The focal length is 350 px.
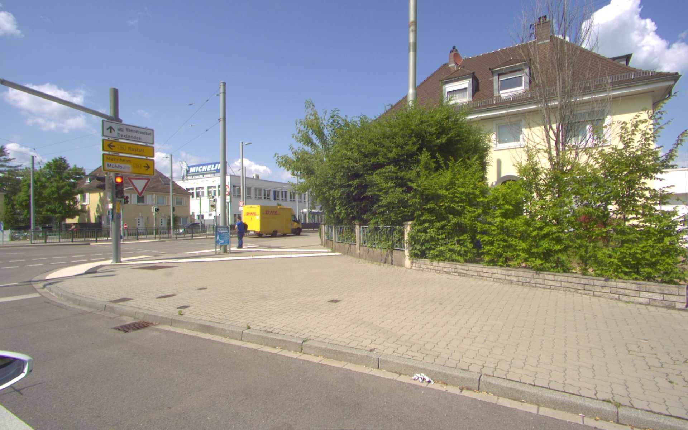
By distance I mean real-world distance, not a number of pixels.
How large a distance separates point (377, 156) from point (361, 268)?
10.7 feet

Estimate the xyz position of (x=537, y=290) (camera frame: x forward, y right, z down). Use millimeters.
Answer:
(6382, 3505, 1207)

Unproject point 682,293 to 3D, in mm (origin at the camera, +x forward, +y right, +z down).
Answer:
(4954, 4757, 973)

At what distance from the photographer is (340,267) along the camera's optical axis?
10.3 meters

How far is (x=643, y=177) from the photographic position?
5691mm

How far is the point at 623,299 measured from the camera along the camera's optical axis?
5485 mm

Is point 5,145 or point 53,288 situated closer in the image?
point 53,288

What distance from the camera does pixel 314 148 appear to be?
54.1 feet

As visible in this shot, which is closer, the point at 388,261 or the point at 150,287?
the point at 150,287

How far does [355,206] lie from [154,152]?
8394 millimetres

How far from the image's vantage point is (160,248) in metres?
20.0

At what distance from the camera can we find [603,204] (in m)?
6.00

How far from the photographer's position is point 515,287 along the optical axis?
669 cm

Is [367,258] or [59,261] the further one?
[59,261]

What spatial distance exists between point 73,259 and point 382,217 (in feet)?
41.4

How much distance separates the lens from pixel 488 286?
270 inches

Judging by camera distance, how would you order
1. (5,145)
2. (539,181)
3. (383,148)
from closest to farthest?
(539,181) → (383,148) → (5,145)

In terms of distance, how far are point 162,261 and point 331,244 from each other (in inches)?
276

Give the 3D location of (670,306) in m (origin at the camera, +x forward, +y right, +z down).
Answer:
(5.06, 4.68, 1.17)

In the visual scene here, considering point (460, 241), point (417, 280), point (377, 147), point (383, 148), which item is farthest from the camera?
point (377, 147)

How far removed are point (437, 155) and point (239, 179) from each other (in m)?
61.6

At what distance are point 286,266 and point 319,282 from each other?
322 centimetres

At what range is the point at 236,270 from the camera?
10.3 metres
